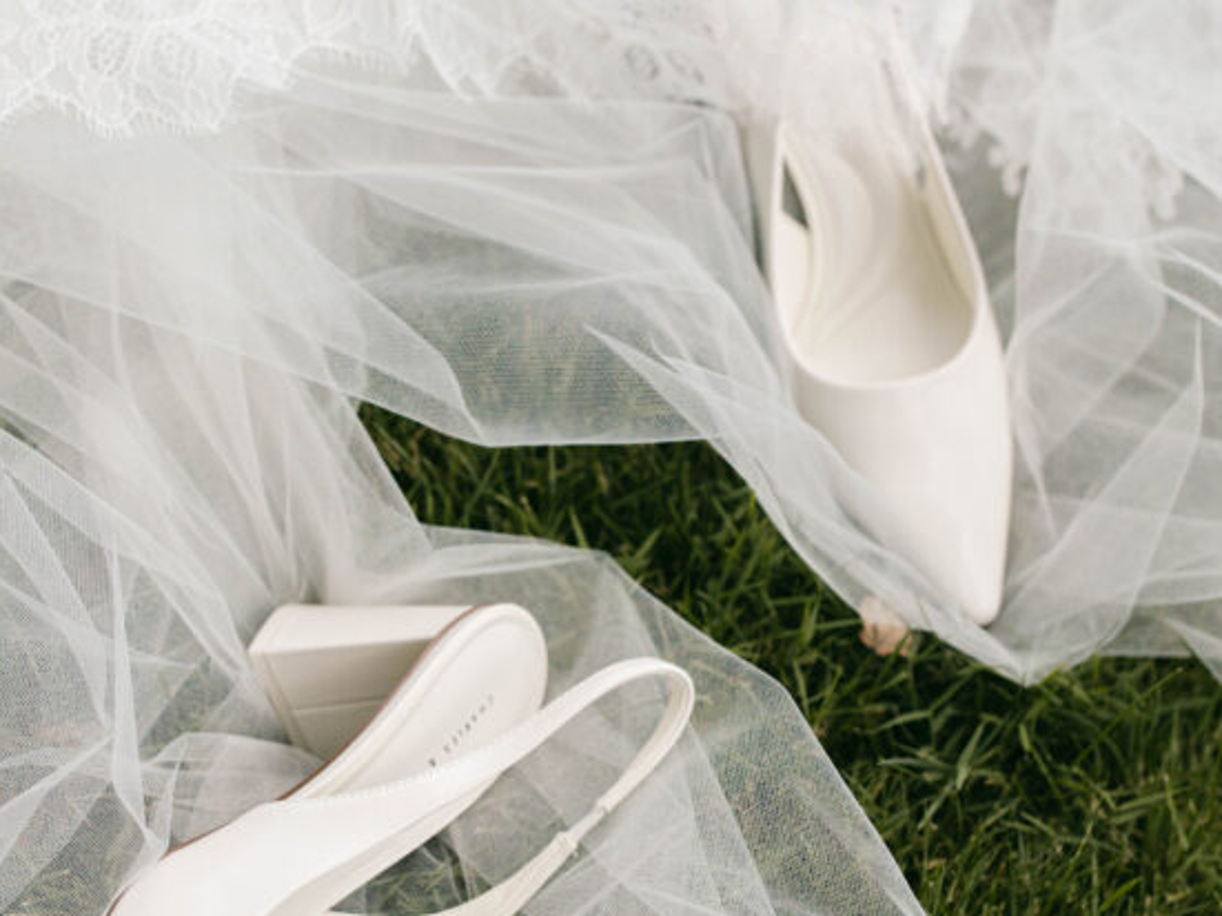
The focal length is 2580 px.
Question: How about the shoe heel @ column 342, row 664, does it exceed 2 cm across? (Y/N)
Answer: Y

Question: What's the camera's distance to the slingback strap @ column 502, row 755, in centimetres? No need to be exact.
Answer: 65

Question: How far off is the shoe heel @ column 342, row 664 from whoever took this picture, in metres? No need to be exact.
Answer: 0.69

